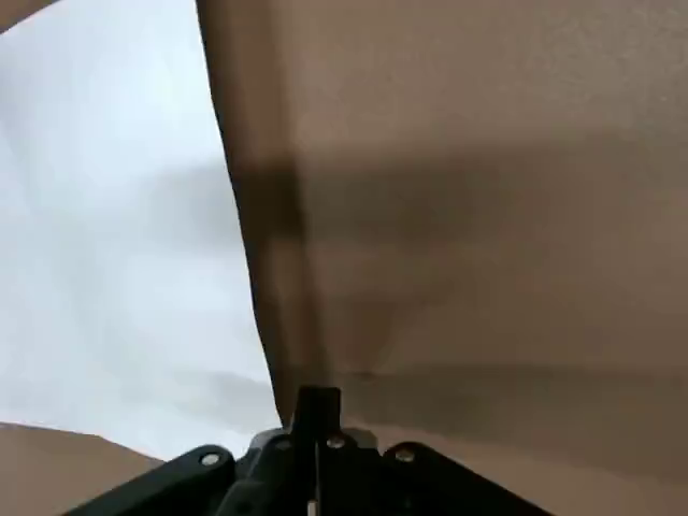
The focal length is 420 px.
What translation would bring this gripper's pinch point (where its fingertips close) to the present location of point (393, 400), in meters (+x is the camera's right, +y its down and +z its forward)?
(0.027, -0.002, 0.001)

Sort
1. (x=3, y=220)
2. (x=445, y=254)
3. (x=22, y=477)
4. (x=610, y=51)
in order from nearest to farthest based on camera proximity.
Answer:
(x=610, y=51), (x=445, y=254), (x=3, y=220), (x=22, y=477)

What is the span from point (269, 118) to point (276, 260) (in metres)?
0.05

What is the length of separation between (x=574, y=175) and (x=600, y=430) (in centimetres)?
8.0

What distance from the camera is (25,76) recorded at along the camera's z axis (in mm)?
180

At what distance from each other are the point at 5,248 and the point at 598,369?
27.8cm

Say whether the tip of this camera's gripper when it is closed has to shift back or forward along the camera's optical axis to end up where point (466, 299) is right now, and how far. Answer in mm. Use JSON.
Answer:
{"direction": "back", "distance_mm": 20}

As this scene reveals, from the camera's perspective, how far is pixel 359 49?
0.13 metres

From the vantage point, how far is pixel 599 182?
4.39 inches

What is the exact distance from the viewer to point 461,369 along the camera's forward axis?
0.14 meters

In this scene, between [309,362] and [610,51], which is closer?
[610,51]

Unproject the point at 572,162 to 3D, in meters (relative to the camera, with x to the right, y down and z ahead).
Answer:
(0.062, -0.027, 0.113)

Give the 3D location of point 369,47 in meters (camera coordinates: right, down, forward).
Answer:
(0.007, -0.064, 0.125)

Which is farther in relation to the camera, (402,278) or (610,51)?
(402,278)

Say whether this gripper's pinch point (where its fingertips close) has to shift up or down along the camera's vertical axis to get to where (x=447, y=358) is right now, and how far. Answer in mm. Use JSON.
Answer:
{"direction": "up", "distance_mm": 21}

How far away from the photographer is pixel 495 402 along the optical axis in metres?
0.14

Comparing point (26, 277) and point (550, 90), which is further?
point (26, 277)

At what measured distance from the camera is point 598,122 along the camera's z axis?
10.8cm

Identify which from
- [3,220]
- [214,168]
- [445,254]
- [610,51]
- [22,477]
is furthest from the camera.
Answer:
[22,477]

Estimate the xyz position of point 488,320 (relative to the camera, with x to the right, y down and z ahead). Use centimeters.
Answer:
(4.6, 2.0, 13.4)

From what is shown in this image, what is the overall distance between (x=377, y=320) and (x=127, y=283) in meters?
0.12

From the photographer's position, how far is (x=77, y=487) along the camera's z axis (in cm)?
26.6

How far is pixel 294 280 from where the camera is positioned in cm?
15.9

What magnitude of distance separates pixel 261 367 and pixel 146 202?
0.08 m

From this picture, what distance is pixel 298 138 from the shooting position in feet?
0.47

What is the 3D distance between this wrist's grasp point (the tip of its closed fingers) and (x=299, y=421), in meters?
0.03

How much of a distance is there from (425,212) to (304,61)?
6.2cm
